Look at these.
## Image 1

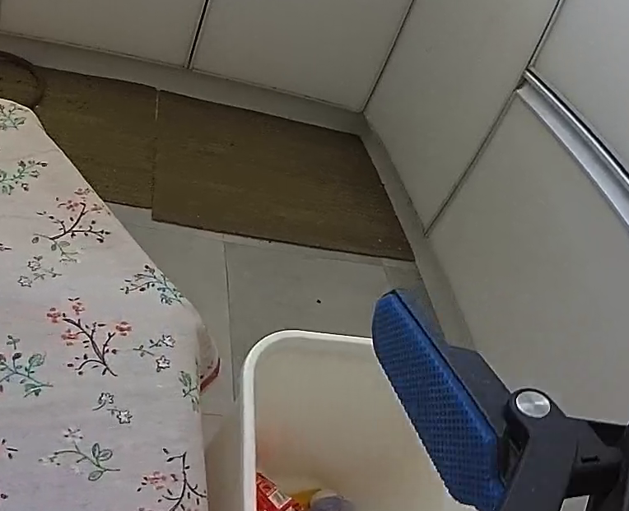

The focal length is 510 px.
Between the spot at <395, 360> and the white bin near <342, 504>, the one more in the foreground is the spot at <395, 360>.
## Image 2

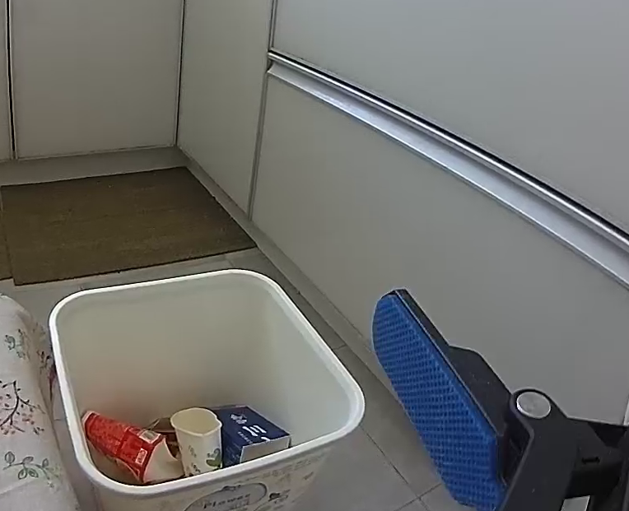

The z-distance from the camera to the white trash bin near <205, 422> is 507 millimeters.
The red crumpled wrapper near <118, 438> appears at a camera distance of 489 millimeters.
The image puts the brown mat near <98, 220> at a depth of 1024 millimeters.
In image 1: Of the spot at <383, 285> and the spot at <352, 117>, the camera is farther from the spot at <352, 117>.
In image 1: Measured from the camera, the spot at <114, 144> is 837 millimeters away.
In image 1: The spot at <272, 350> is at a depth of 356 millimeters.
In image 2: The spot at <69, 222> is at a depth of 994 millimeters.
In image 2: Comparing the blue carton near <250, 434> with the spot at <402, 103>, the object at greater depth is the spot at <402, 103>.
